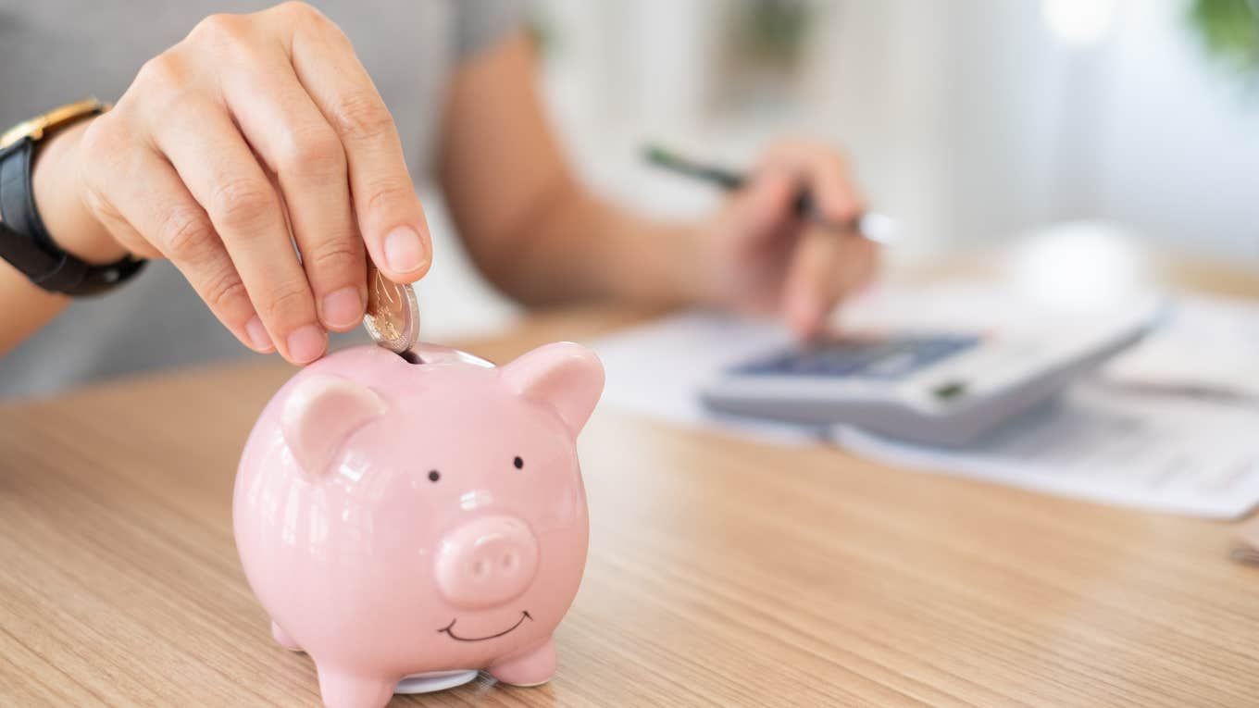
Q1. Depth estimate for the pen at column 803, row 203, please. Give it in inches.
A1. I'd estimate 33.0 in.

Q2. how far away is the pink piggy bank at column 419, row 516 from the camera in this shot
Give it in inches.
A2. 19.4 in or so.

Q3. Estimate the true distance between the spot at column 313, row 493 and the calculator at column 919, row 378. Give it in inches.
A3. They're about 10.9 in apart.

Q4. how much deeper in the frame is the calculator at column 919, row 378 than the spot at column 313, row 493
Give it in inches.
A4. It's 7.5 in deeper.

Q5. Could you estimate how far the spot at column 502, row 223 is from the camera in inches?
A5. The depth is 39.8 in.

